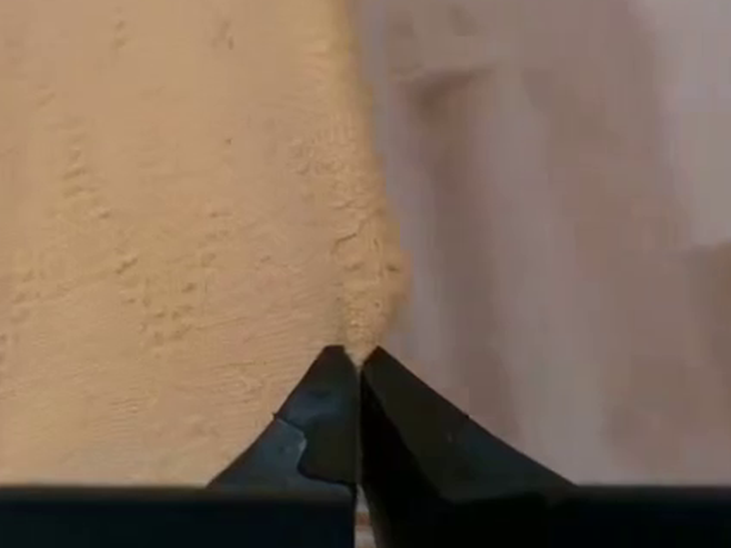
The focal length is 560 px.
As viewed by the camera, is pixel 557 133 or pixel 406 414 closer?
pixel 406 414

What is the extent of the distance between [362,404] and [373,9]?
0.171m

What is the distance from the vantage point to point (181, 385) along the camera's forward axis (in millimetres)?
164

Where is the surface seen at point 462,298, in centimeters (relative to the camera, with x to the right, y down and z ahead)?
(3.3, 0.9, 20.1)

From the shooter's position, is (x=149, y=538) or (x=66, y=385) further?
(x=66, y=385)

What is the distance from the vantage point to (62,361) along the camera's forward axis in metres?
0.166

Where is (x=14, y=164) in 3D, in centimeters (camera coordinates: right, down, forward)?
(-11.8, -3.7, 17.6)

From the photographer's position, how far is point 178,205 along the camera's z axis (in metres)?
0.171

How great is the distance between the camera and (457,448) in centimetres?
6.8

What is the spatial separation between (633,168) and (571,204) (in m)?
0.027

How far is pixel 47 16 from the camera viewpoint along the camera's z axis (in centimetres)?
18.3

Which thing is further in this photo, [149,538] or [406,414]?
[406,414]

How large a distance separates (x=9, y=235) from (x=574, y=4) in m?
0.219

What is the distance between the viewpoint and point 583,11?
22.2 centimetres

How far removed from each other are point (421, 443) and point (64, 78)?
0.580ft

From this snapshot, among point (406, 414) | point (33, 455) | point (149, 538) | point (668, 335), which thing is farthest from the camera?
point (668, 335)

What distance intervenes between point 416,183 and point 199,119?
0.079 metres

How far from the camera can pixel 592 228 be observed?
21.0cm

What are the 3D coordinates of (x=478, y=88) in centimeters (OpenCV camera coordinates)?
(4.0, -6.8, 21.3)

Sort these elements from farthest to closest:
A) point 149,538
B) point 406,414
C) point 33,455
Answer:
1. point 33,455
2. point 406,414
3. point 149,538

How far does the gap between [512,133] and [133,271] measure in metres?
0.142

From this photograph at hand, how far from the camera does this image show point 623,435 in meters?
0.200

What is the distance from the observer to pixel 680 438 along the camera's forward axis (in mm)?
202
